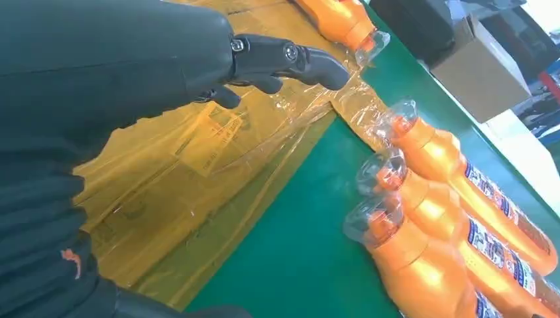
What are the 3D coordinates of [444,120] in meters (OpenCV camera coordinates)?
(0.347, -0.081, 0.591)

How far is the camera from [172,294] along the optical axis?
17.5 cm

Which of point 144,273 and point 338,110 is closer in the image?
point 144,273

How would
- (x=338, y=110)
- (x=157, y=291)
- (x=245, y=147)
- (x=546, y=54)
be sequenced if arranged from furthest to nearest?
(x=546, y=54) > (x=338, y=110) > (x=245, y=147) > (x=157, y=291)

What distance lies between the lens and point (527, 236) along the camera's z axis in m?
0.347

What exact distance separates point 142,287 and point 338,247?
6.69 inches

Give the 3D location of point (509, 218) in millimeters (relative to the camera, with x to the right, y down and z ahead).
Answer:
(286, 74, 345)

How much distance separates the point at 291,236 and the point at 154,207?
4.47 inches

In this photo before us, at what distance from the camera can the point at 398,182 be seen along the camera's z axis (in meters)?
0.292

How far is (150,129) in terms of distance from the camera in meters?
0.218

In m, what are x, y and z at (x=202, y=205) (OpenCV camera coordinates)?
(-0.058, 0.035, 0.213)

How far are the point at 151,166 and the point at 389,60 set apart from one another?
0.540 metres

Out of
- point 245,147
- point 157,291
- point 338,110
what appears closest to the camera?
point 157,291

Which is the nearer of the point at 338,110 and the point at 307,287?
the point at 307,287

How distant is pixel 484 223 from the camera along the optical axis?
0.340 metres

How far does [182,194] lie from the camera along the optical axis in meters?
0.207

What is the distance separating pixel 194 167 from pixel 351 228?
0.152m

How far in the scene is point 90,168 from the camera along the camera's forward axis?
183 millimetres

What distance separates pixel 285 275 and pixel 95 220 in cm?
13.9

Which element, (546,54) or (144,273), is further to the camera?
(546,54)

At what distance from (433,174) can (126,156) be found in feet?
1.083

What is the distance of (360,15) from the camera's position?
16.54 inches

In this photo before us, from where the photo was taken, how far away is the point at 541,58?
1.308m
